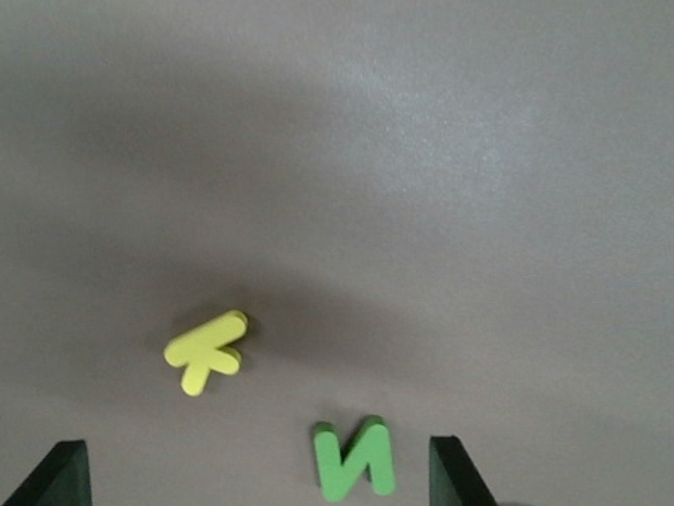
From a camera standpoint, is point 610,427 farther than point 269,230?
Yes

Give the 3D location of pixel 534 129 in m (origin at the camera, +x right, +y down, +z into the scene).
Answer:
(0.072, -0.045, 0.213)

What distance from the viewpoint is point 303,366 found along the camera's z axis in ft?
0.747

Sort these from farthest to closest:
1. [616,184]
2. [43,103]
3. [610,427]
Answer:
[610,427] → [616,184] → [43,103]

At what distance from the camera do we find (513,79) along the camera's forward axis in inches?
8.21

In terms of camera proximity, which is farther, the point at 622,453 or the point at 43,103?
the point at 622,453

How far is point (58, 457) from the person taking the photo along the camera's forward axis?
133 mm

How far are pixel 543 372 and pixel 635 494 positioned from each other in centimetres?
7.0

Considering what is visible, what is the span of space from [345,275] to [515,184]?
0.071 metres

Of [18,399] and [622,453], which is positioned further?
[622,453]

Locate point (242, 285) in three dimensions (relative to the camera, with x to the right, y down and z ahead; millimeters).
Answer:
(-36, 12, 219)

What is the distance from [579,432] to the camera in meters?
0.242

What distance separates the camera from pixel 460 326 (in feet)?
0.749

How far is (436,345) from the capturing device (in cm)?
23.0

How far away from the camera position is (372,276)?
0.222 meters

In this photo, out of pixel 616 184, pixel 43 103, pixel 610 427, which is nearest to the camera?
pixel 43 103

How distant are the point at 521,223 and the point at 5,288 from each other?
0.197 metres

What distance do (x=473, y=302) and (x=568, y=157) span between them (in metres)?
0.064

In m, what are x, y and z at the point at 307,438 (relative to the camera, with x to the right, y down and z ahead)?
(-0.012, 0.075, 0.235)

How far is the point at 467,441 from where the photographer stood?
24.0 cm

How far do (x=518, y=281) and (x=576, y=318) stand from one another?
28 millimetres

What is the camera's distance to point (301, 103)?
0.673 ft

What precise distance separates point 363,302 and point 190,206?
0.245ft
